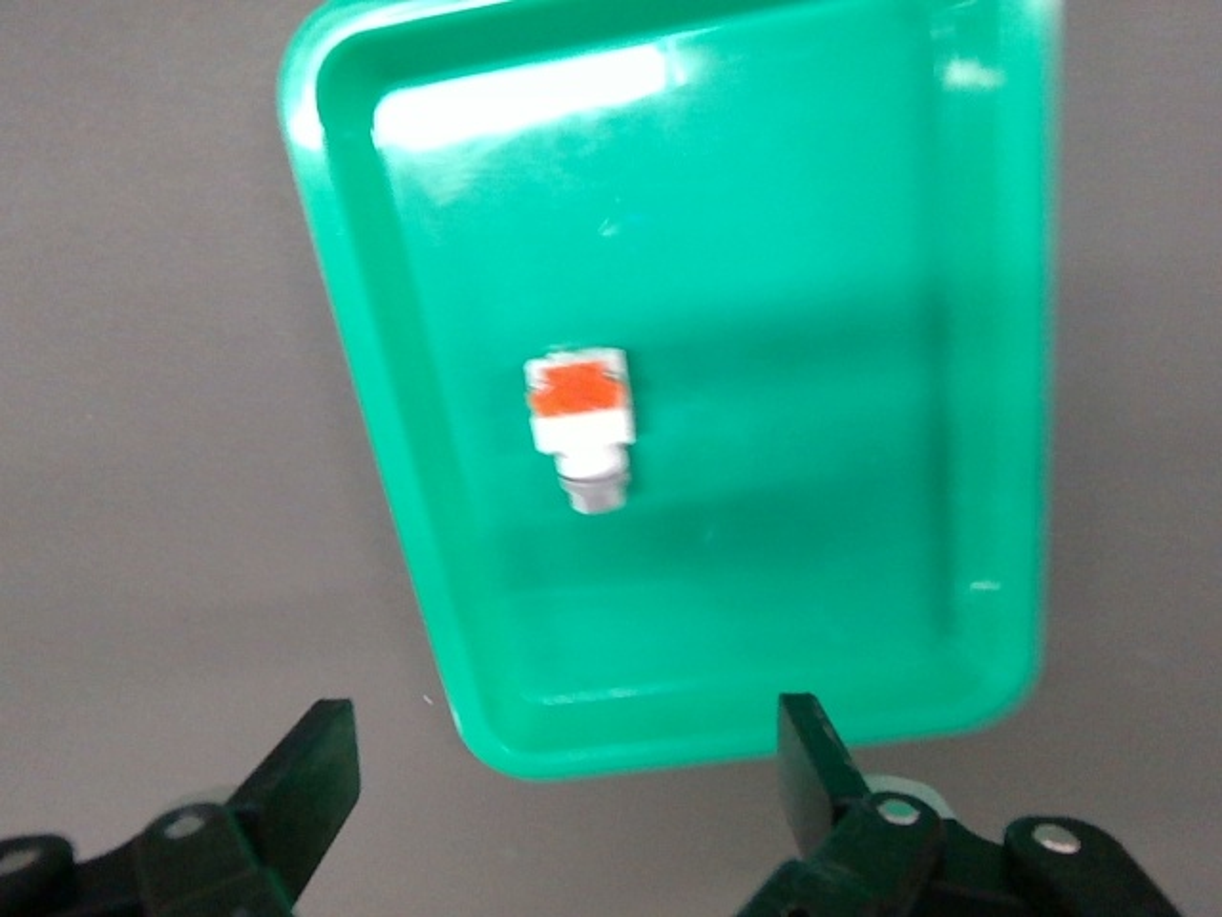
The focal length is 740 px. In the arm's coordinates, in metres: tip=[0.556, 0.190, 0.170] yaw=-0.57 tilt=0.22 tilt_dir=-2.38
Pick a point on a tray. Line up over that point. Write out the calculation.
Tray: at (821, 342)
Spot straight below the gripper: (609, 511)
Gap right in the picture ~ 0.087 m
Gap up in the picture ~ 0.064 m
Picture right, in the arm's axes = (cos(yaw), sin(yaw)) = (cos(-0.57), sin(-0.57)) = (0.842, -0.540)
Picture up, in the arm's axes = (-sin(yaw), cos(yaw)) = (0.540, 0.842)
Move = gap right * picture right + gap up * picture up = 0.087 * (0.842, -0.540) + 0.064 * (0.540, 0.842) = (0.108, 0.007) m
Goal = tip + move = (0.556, 0.190) + (0.108, 0.007) = (0.664, 0.197) m
Distance to move = sqrt(0.108**2 + 0.007**2) = 0.108 m
Lined up before the move (within 0.02 m)? 0.108 >= 0.02, so no
